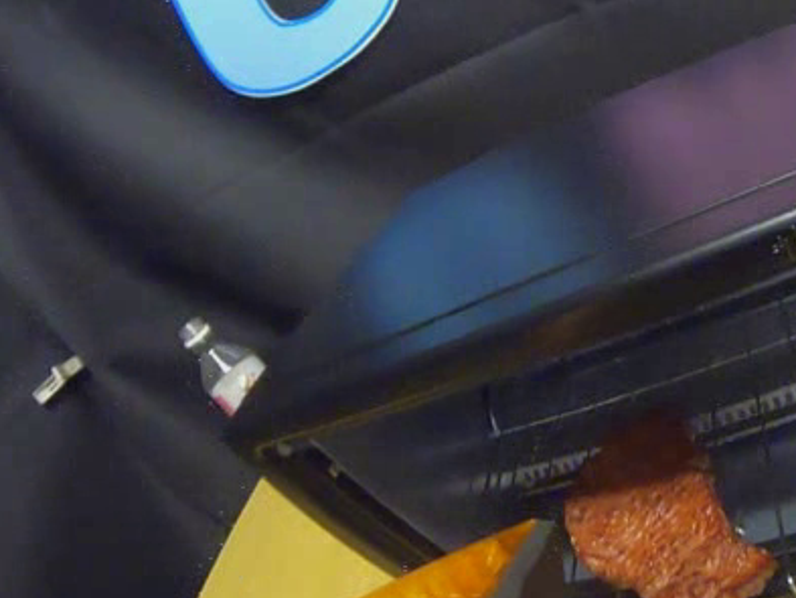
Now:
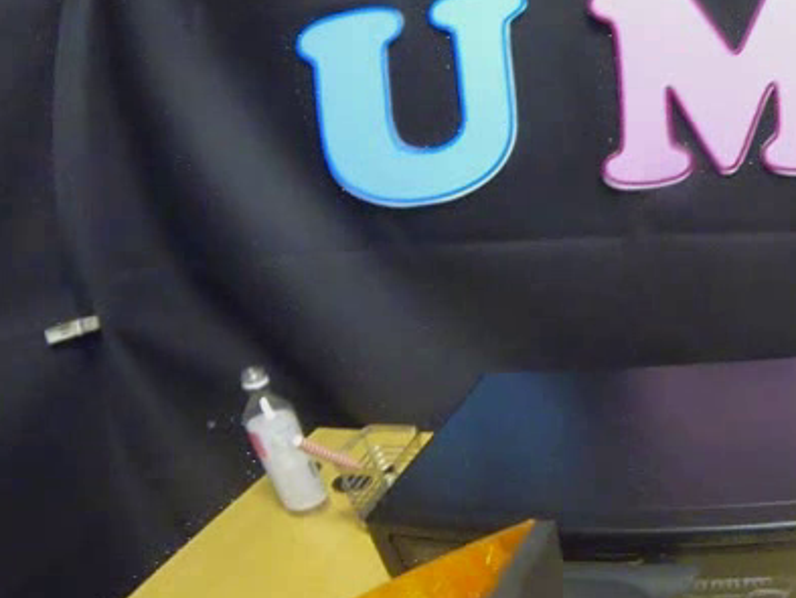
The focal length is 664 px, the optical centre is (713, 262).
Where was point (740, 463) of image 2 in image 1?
[768, 126]
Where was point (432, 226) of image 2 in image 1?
[352, 95]
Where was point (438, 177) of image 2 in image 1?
[335, 36]
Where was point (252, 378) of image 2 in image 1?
[191, 333]
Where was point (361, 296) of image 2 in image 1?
[310, 200]
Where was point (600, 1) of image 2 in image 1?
out of view
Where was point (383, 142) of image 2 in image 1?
[264, 27]
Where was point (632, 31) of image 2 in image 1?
out of view
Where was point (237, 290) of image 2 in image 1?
[188, 251]
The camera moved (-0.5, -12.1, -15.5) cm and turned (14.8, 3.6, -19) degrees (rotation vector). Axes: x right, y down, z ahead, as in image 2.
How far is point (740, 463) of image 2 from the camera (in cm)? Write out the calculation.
Same point in image 1: (768, 126)
Lens distortion: too large to triangulate
Depth by eye: about 36.2 cm
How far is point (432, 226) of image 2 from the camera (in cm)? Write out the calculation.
Same point in image 1: (352, 95)
Lens distortion: too large to triangulate
Depth by eye: about 81.2 cm
